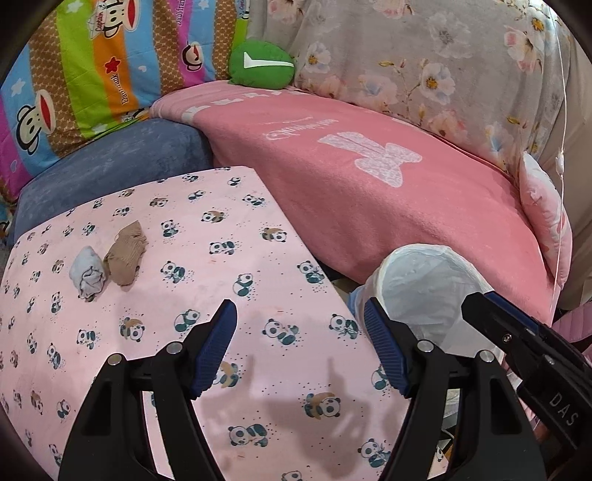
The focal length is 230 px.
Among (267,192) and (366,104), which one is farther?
(366,104)

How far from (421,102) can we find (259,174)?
74.9 centimetres

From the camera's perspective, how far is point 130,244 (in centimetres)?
23.8

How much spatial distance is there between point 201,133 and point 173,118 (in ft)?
0.602

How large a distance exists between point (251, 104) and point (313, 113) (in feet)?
0.698

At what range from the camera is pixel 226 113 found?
57.6 centimetres

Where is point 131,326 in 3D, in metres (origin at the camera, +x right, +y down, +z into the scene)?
(-0.191, 0.094, 0.191)

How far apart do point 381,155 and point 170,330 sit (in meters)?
0.530

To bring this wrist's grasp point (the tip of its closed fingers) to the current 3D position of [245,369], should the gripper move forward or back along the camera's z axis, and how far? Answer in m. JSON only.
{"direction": "forward", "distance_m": 0.059}

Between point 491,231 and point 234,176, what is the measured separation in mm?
549

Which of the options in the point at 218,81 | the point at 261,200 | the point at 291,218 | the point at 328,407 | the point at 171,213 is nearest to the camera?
the point at 328,407

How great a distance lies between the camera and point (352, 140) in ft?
1.714

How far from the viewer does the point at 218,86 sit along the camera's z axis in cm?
84.7

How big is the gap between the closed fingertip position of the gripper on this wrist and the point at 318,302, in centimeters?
13.0

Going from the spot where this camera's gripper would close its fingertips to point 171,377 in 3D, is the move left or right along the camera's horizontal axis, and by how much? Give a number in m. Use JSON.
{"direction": "left", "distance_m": 0.043}

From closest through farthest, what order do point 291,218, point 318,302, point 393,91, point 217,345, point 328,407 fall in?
point 217,345
point 328,407
point 318,302
point 291,218
point 393,91

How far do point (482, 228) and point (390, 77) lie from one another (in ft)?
2.468

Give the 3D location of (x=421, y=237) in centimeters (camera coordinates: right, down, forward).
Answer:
(21.3, -0.9, 36.2)

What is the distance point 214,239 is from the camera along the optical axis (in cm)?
29.8

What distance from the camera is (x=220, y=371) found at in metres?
0.183

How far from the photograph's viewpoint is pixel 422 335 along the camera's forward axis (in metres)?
0.413

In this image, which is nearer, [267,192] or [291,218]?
[267,192]

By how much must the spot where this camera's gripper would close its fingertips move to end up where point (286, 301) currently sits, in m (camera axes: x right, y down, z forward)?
(-0.016, 0.031, 0.120)

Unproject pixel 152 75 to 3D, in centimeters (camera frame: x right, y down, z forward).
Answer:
(-59.9, -67.3, 57.6)

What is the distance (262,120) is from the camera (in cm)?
54.4

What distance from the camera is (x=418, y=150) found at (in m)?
0.573

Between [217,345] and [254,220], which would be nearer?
[217,345]
